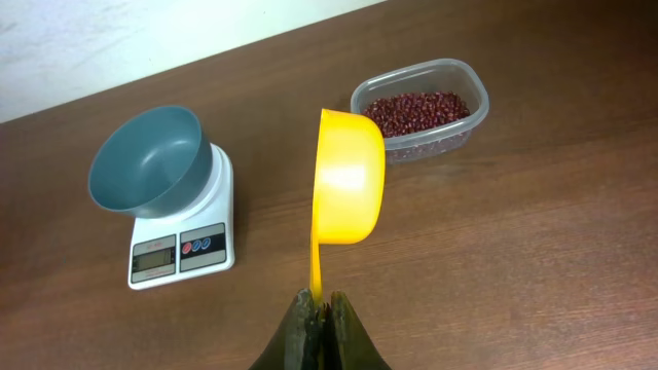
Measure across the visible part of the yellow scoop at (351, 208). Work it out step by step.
Physical size ≈ 2.6 cm
Edge pixels: (313, 205), (379, 211)
Size in the image = √((379 - 313)² + (211 - 205)²) = 66 px
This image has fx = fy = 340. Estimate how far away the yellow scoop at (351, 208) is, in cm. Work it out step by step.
Distance from the camera = focal length · physical size / size in the image = 340 · 2.6 / 66 = 13.4 cm
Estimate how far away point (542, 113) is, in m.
0.448
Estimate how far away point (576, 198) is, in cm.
38.1
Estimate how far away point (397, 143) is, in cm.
39.2
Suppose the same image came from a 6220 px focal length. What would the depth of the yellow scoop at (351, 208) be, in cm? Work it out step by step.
Distance from the camera = focal length · physical size / size in the image = 6220 · 2.6 / 66 = 245.0 cm
